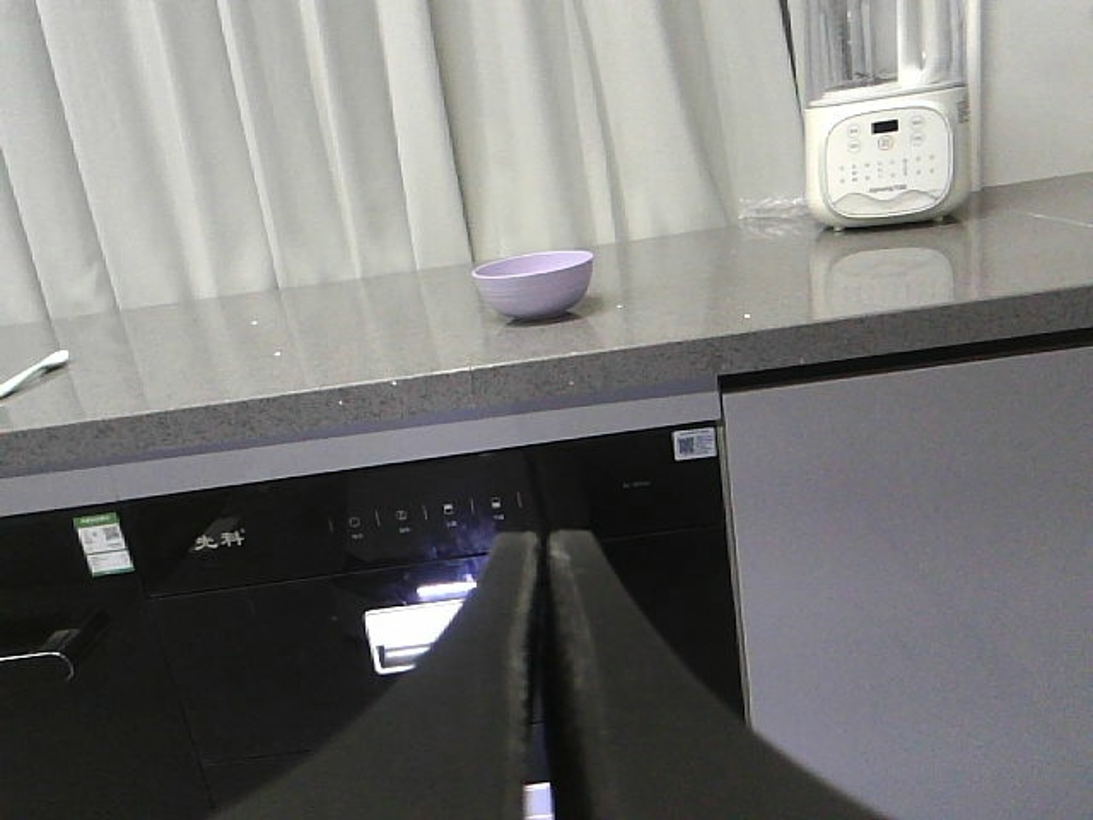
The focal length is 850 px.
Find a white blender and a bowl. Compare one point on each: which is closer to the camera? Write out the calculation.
White blender: at (882, 67), depth ≈ 114.1 cm
Bowl: at (533, 286), depth ≈ 86.6 cm
Depths: 86.6 < 114.1
Closer: bowl
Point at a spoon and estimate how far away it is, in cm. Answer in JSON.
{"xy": [55, 359], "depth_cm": 103.6}
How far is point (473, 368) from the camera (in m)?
0.772
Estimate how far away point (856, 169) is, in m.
1.115
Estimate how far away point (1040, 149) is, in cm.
130.9
